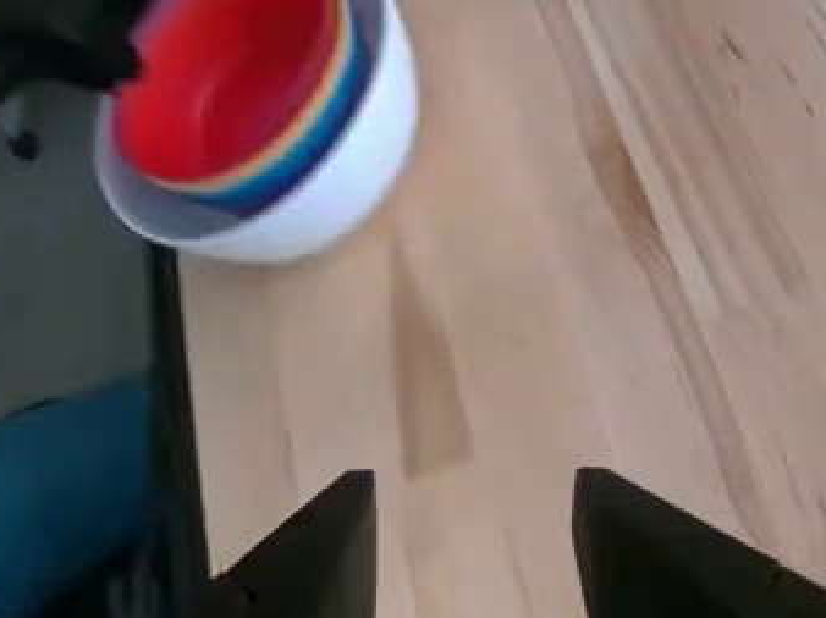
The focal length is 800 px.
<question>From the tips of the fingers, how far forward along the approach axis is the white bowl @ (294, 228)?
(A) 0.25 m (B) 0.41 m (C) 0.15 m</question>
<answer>A</answer>
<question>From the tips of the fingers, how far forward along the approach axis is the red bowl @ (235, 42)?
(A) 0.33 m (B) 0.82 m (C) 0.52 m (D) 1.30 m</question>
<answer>A</answer>
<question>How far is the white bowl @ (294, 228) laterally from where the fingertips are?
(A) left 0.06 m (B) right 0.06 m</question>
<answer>A</answer>
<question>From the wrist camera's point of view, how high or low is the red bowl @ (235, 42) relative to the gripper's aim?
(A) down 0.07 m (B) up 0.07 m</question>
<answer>B</answer>
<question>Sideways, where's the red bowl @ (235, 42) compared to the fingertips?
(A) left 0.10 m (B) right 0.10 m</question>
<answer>A</answer>
